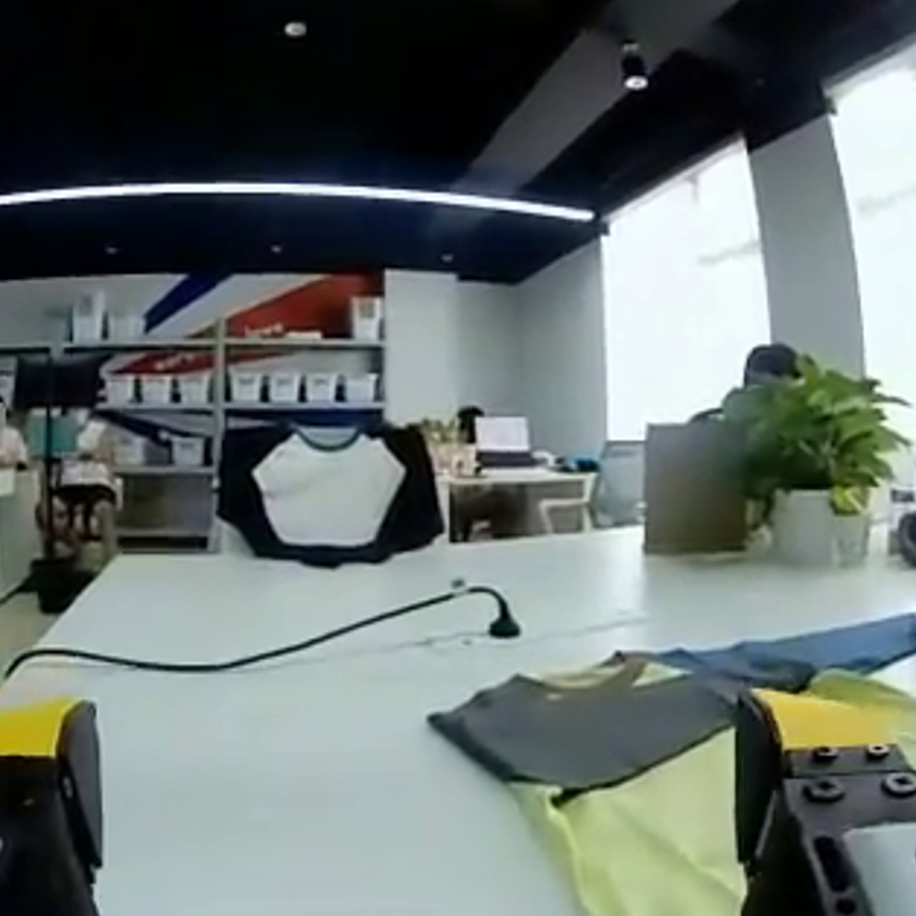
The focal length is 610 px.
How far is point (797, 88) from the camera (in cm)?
236.9
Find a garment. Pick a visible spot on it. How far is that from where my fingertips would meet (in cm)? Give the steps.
Where the fingertips would meet: pixel (411, 668), depth ≈ 12.4 cm
Garment: pixel (328, 500), depth ≈ 127.8 cm
Ahead = object depth - fingertip depth = 127.8 - 12.4 = 115.4 cm
Right of the fingertips ≈ -19.9 cm
Down from the fingertips ≈ 9.3 cm
Straight-line distance = √(ahead² + right² + down²) = √(115.4² + (-19.9)² + 9.3²) = 117.5 cm
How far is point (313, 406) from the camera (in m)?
5.239
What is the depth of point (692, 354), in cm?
365.1
